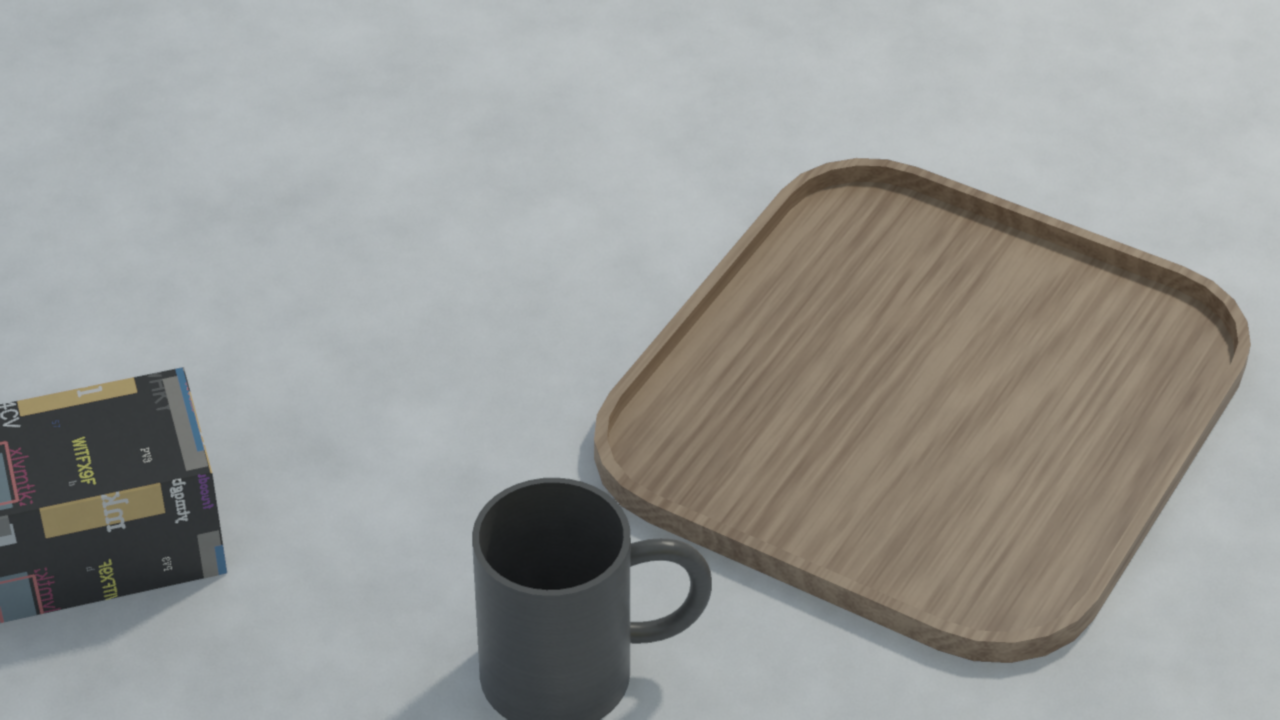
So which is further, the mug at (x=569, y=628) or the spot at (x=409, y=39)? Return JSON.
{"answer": "spot at (x=409, y=39)"}
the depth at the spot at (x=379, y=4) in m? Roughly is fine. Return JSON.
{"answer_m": 1.6}
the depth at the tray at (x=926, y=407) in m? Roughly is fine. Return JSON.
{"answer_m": 1.4}
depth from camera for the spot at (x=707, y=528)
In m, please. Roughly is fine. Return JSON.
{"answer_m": 1.3}
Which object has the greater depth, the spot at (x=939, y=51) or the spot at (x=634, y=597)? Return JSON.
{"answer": "spot at (x=939, y=51)"}
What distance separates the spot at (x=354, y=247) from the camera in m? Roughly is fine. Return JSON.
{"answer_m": 1.5}
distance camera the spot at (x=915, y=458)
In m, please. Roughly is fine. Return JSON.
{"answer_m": 1.4}
